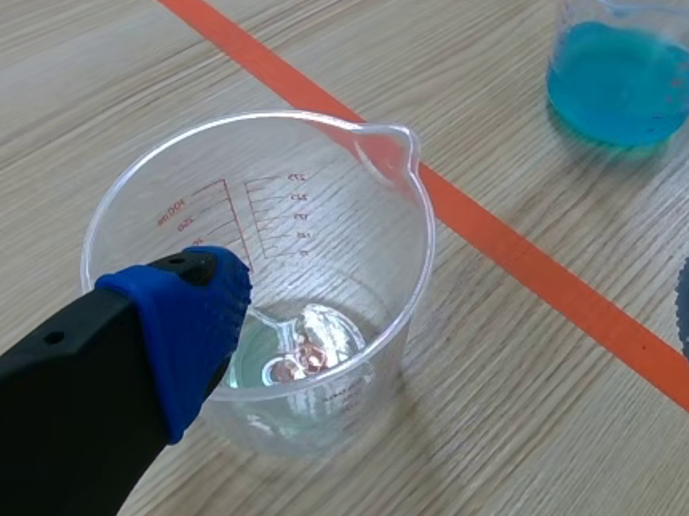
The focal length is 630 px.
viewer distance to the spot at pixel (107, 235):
0.175 m.
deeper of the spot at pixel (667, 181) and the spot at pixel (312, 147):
The spot at pixel (667, 181).
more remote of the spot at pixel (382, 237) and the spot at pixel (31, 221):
The spot at pixel (31, 221).
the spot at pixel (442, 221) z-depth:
0.280 m.
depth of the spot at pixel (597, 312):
0.249 m.
